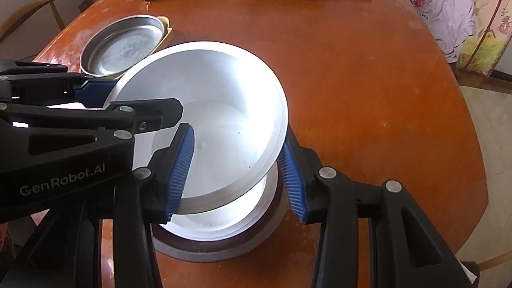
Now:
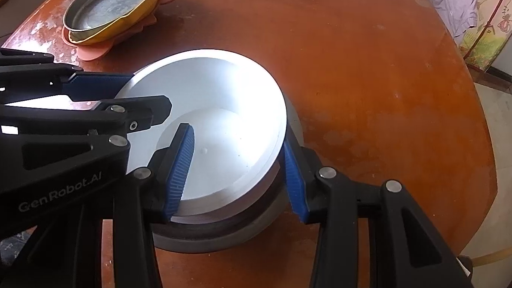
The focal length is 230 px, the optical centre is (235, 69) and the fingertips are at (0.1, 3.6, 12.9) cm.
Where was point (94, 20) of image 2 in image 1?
[109, 63]
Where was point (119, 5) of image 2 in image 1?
[130, 48]
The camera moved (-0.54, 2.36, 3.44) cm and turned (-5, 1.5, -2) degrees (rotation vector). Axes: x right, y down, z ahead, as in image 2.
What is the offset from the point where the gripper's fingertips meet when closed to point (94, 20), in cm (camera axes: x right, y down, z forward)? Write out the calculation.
Same point in image 1: (109, 63)
Lens distortion: too large to triangulate
Estimated depth ≈ 25.7 cm
Right of the camera ≈ -18.6 cm
Down from the camera ≈ -6.4 cm
From the fingertips = (right, down, depth) − fingertips = (-18.6, -6.4, 25.7) − (0.1, 3.6, 12.9) = (-18.7, -10.0, 12.8) cm
Between the fingers? no
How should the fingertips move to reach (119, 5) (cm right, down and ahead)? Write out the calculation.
Same point in image 1: (130, 48)
Lens distortion: too large to triangulate
Estimated depth ≈ 27.7 cm
Right of the camera ≈ -15.9 cm
Down from the camera ≈ -8.8 cm
From the fingertips = (right, down, depth) − fingertips = (-15.9, -8.8, 27.7) − (0.1, 3.6, 12.9) = (-16.0, -12.4, 14.8) cm
Between the fingers? no
